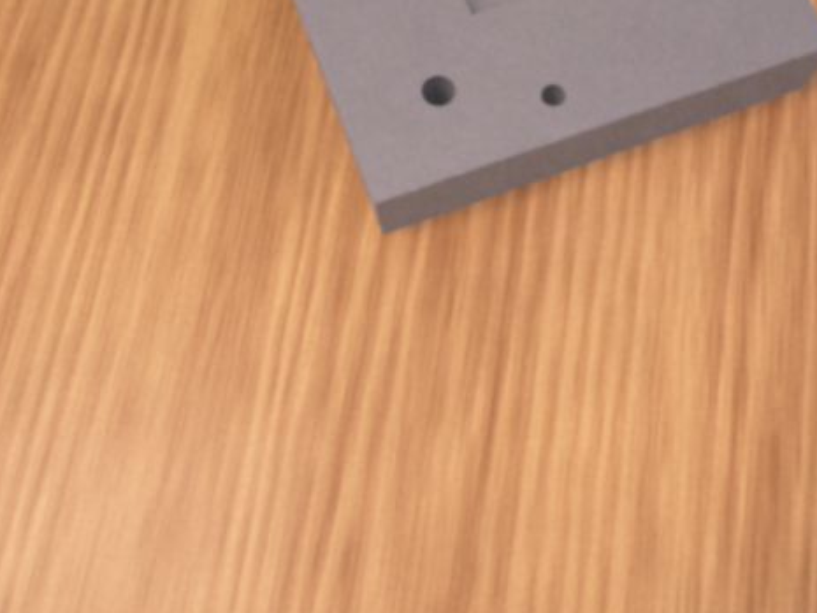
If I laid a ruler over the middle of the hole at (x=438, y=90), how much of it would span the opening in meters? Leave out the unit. 0.01
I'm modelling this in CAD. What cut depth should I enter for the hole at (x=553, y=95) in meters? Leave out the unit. 0.01
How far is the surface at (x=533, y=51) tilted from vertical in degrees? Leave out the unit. 90
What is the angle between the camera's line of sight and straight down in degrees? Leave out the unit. 18
